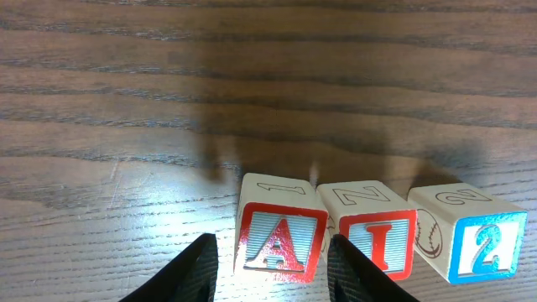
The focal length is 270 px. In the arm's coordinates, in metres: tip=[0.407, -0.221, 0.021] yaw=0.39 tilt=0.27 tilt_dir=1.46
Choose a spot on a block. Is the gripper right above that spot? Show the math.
Block: at (471, 223)
Where the gripper would land: (268, 248)
Offset right in the image ≈ 0.075 m
Offset up in the image ≈ 0.007 m
Image right, in the arm's axes = (cos(yaw), sin(yaw)) = (cos(0.39), sin(0.39)) = (0.925, 0.380)
Image up, in the arm's axes = (-sin(yaw), cos(yaw)) = (-0.380, 0.925)
Move = offset right × image right + offset up × image up = 0.075 × (0.925, 0.380) + 0.007 × (-0.380, 0.925) = (0.067, 0.035) m
Target = tip + move = (0.407, -0.221) + (0.067, 0.035) = (0.474, -0.186) m
Length of the move = √(0.067² + 0.035²) = 0.076 m
Lined up (within 0.02 m)? 0.076 ≥ 0.02, so no
